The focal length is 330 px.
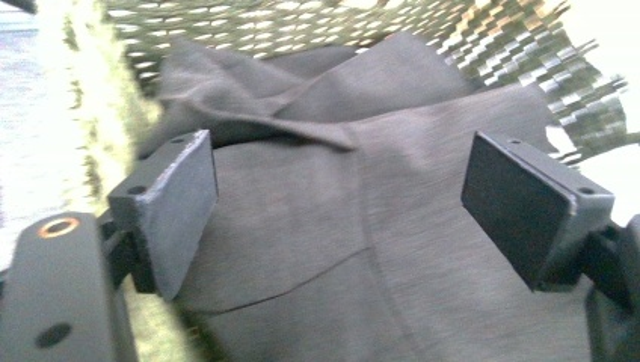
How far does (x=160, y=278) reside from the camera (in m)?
0.07

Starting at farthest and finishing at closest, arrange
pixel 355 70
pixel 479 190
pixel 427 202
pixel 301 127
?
pixel 355 70, pixel 427 202, pixel 301 127, pixel 479 190

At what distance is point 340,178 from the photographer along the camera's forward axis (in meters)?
0.14

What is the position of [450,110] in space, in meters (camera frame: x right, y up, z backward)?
(0.073, 0.040, -0.184)

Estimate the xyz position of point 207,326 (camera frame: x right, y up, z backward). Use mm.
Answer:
(-43, -55, -124)

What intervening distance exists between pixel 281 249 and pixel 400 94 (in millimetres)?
128

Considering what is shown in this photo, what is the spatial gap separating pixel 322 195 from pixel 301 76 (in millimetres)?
105

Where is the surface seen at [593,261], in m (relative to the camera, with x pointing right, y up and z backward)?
(0.059, -0.017, -0.070)

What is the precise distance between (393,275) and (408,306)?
1.8 cm

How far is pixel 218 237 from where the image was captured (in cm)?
12.7

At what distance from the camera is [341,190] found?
0.472ft

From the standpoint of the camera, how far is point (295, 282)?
5.28 inches

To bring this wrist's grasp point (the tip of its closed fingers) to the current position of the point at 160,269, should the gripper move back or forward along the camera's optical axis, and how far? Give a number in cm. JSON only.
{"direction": "back", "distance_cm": 3.4}

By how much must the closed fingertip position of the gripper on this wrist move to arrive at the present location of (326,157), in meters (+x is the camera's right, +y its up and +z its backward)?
(-0.002, 0.006, -0.038)

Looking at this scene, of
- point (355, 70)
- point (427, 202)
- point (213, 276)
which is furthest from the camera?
point (355, 70)

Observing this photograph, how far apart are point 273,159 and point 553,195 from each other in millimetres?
98

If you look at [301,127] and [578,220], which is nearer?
[578,220]

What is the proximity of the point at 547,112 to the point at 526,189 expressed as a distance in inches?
5.62

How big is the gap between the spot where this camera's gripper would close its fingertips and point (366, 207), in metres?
0.05

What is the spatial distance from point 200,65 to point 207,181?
95 mm

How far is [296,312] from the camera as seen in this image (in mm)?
136

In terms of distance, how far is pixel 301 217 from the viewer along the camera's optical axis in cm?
13.4

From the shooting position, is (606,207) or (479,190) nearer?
(606,207)

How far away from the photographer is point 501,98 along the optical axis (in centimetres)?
18.6

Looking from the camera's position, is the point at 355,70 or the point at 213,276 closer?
the point at 213,276

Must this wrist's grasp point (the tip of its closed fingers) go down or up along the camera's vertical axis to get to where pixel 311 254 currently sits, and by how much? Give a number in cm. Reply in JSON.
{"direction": "down", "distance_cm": 3.5}

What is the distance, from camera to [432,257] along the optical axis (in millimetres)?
173
